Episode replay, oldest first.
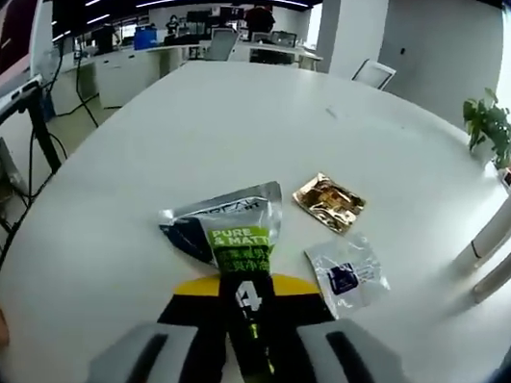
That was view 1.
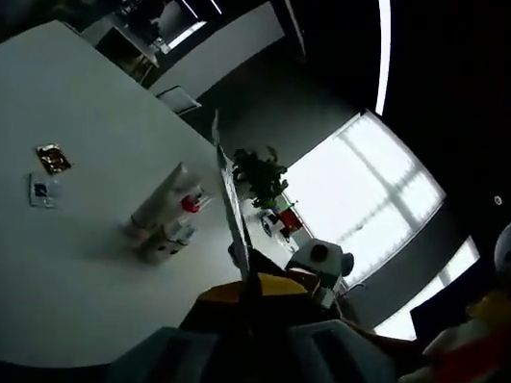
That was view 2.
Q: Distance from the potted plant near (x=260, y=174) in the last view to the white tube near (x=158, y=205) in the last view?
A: 32.6 inches
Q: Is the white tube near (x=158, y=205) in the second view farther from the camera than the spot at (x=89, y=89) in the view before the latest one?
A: no
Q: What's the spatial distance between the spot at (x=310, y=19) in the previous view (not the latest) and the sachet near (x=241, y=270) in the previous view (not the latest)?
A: 249.0 inches
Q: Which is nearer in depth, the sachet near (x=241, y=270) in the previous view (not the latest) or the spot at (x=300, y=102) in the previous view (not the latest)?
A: the sachet near (x=241, y=270) in the previous view (not the latest)
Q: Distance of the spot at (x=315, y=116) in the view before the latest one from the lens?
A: 14.1 inches
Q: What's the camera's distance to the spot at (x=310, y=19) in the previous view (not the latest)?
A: 155.9 inches
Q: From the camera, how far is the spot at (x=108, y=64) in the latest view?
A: 25.3 inches
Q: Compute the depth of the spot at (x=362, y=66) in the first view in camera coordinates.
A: 32.4 inches
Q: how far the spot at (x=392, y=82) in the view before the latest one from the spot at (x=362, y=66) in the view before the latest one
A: 99.0 inches
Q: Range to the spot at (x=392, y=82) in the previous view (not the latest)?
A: 93.6 inches
